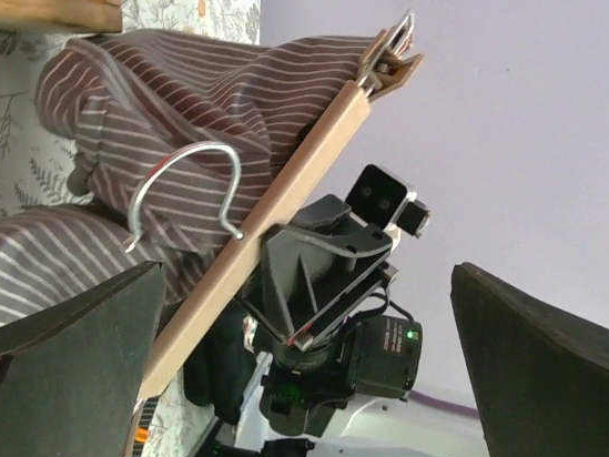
The axial distance from the jaws to the striped cloth @ <148, 92> is 11 cm.
The sideways correction needed to align the end effector with the striped cloth @ <148, 92> is 8 cm left.
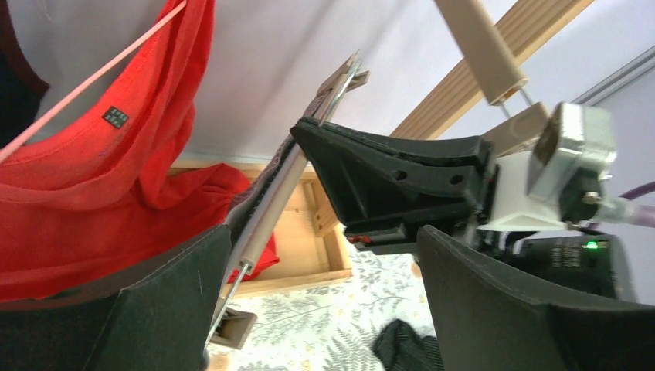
The axial distance from the jaws to the cloth @ <58, 199> is 7 cm.
The sideways correction needed to align the end effector with the cloth @ <58, 199> is 20 cm left.
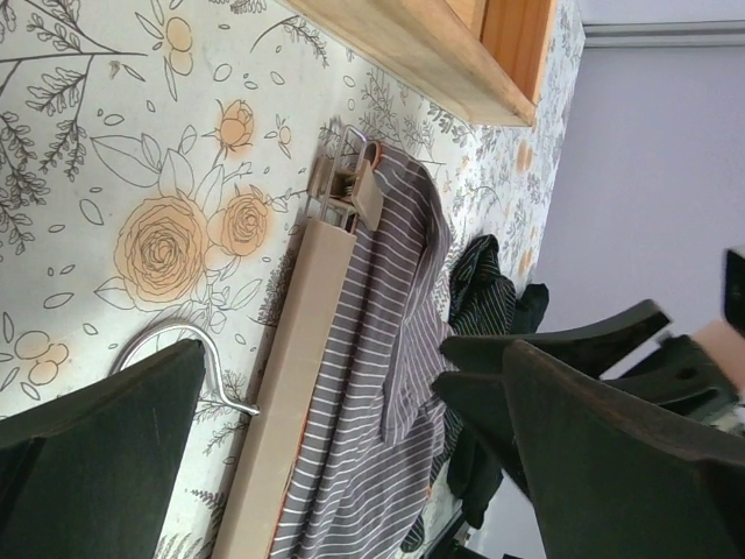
The axial distance from the jaws to the striped cloth @ <397, 425> is 7 cm.
The sideways correction needed to align the end effector with the striped cloth @ <397, 425> is 3 cm right.
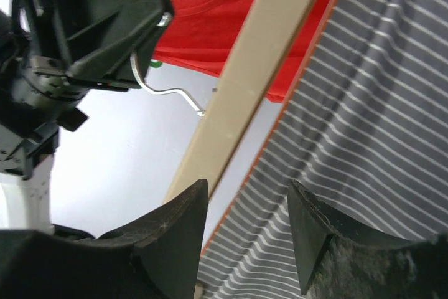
The axial distance from the jaws to the cloth @ <197, 40> is 31 cm.
The sideways correction needed to align the end effector with the cloth @ <197, 40> is 8 cm left.
